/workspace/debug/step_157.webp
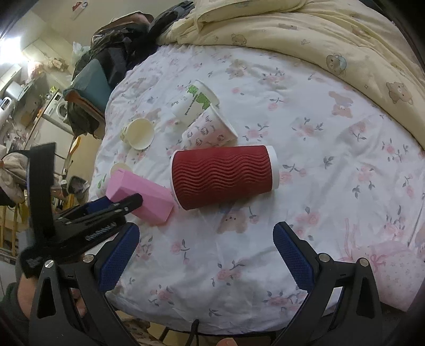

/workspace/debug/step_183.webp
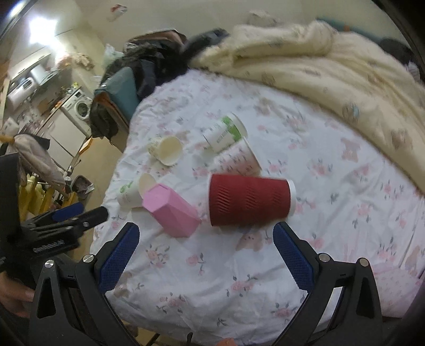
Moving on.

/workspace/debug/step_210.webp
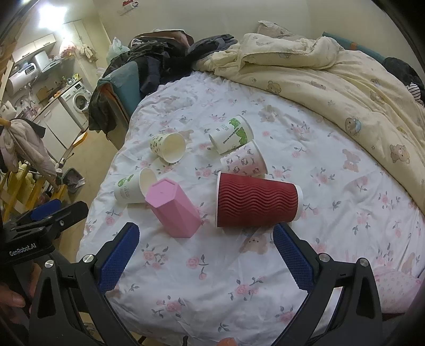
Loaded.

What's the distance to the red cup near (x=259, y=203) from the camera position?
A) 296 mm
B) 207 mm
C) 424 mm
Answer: B)
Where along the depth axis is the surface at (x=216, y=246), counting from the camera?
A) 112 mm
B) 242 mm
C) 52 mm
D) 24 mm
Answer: B)
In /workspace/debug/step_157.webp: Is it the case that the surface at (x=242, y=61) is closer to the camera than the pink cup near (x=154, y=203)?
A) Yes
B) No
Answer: B)
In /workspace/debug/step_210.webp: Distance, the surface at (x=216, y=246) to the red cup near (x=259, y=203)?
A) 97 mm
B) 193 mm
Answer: A)
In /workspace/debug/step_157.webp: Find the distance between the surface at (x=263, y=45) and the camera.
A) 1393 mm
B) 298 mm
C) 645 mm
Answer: B)
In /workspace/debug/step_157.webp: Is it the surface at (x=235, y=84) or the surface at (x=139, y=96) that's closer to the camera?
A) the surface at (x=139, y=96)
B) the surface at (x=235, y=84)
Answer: B)
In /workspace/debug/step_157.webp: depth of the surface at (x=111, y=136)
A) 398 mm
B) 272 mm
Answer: A)
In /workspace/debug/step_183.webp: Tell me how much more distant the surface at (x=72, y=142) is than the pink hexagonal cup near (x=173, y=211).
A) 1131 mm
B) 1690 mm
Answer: B)
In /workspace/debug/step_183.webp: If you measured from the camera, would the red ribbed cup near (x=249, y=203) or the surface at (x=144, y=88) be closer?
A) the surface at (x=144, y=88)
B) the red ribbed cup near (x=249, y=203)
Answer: B)
